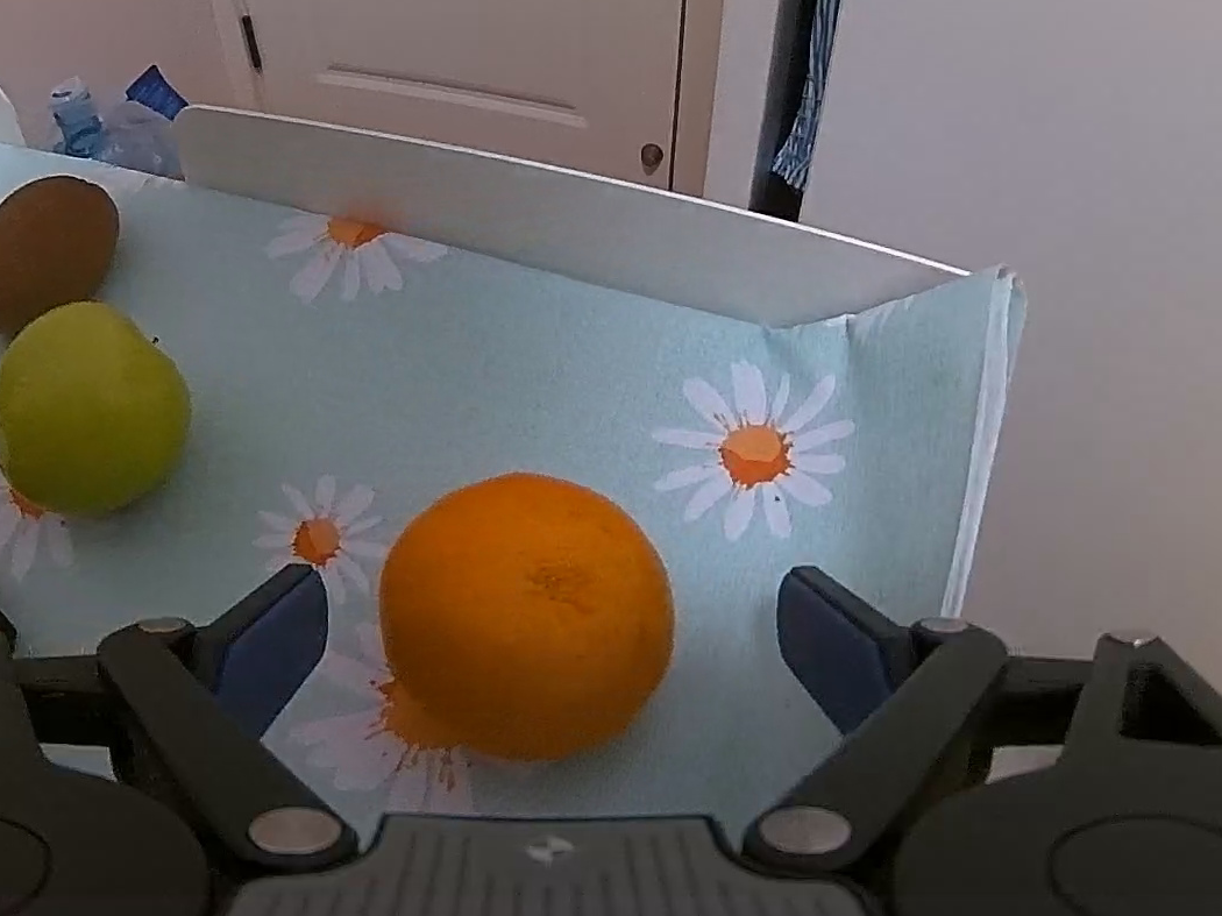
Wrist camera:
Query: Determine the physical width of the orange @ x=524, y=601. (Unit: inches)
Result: 2.3 in
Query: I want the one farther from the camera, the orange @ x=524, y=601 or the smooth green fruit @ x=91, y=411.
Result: the smooth green fruit
